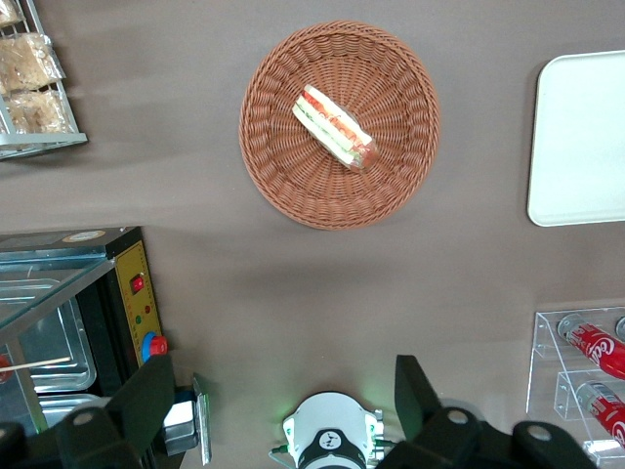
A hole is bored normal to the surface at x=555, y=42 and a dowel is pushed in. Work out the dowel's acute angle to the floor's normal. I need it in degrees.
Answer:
About 0 degrees.
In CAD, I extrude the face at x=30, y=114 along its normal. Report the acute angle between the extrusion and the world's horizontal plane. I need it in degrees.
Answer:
About 72 degrees.
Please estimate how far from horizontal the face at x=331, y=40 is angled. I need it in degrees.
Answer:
About 62 degrees.
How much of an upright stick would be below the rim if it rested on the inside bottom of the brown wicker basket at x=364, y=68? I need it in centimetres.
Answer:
About 5 centimetres.
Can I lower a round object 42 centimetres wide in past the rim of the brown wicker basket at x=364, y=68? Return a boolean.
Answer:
False
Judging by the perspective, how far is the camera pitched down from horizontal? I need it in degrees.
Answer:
About 74 degrees.
